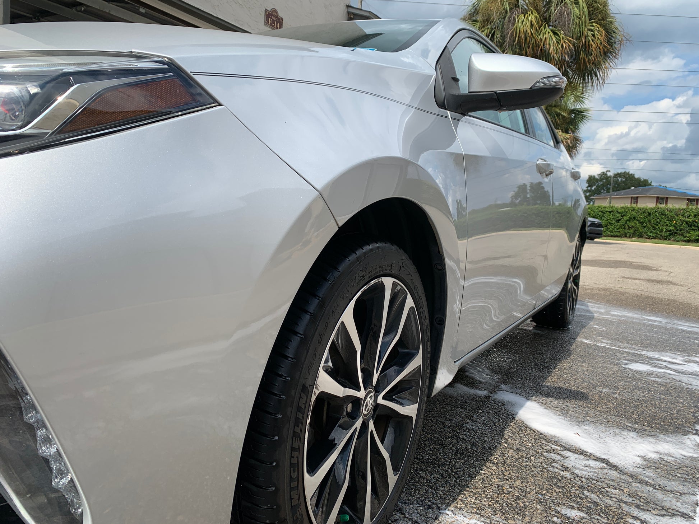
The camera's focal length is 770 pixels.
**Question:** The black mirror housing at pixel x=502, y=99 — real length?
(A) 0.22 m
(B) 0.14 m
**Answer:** (A) 0.22 m

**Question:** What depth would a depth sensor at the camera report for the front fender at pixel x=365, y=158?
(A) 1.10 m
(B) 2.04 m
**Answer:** (A) 1.10 m

